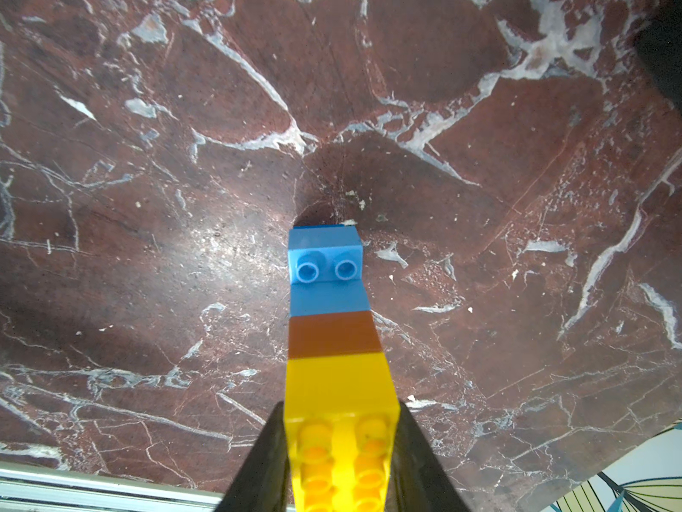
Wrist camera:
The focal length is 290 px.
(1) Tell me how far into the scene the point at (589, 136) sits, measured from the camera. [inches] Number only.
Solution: 6.8
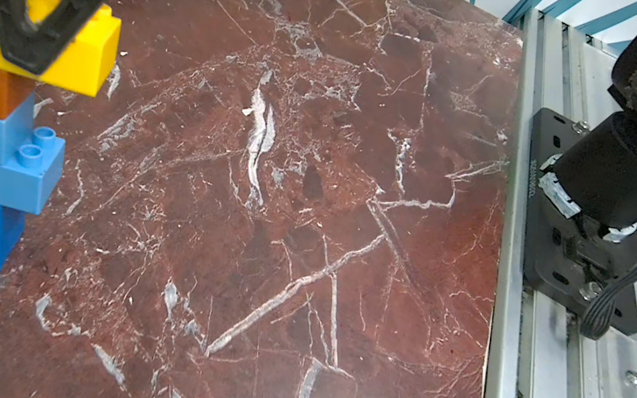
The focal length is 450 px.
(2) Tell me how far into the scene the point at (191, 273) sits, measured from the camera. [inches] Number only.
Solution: 9.5
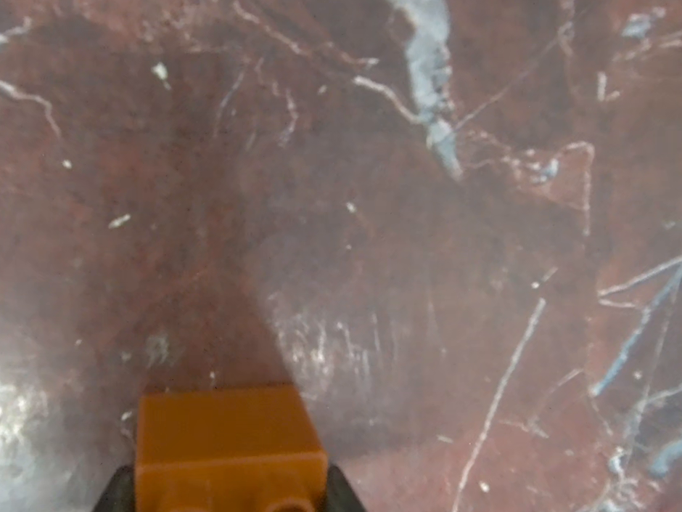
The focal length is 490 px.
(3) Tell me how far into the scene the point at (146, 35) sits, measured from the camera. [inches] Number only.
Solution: 2.9
